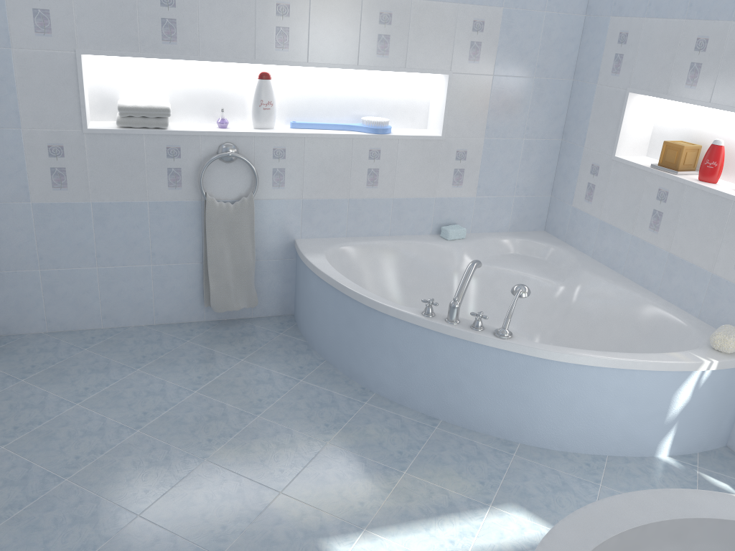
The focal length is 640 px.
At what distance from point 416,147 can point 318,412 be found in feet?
4.99

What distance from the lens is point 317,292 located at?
3.09 meters

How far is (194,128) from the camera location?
3075mm

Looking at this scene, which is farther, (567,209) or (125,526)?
(567,209)

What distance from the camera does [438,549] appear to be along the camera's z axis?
2.05 meters

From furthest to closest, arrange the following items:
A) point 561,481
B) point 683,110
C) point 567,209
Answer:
point 567,209, point 683,110, point 561,481

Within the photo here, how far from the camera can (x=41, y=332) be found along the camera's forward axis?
3.15m

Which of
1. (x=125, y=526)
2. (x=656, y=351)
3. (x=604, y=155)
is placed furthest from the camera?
(x=604, y=155)

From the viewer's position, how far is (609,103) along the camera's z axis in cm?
328

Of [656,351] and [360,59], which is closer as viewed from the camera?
[656,351]

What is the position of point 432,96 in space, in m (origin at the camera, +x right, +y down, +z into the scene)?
(0.36, -0.98, 3.50)

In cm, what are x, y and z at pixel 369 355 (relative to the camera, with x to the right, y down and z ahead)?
(1, 36, 284)

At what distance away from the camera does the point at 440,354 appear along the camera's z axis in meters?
2.62

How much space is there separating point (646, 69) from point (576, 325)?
127cm

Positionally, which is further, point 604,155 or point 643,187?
point 604,155

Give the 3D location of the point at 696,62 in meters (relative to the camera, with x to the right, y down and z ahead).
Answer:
(1.42, -0.92, 2.75)

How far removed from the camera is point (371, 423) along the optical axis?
105 inches

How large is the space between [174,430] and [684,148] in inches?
99.7

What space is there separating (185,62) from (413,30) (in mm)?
1122

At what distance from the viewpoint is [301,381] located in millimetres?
2922

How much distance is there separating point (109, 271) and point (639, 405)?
248 cm

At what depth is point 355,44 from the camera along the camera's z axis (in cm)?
310

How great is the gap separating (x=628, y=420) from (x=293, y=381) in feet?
4.70
